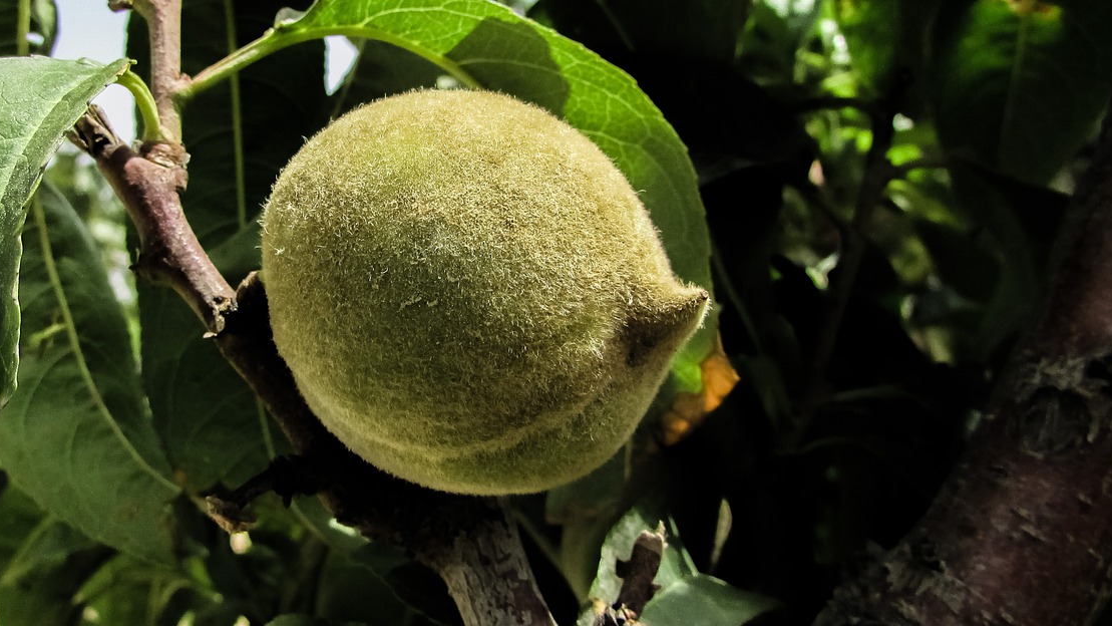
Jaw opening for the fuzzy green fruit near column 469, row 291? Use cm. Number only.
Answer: 4.5
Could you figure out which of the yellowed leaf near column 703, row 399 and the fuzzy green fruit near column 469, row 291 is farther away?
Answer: yellowed leaf
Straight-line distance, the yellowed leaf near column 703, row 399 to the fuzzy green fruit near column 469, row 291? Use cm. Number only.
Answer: 5.5
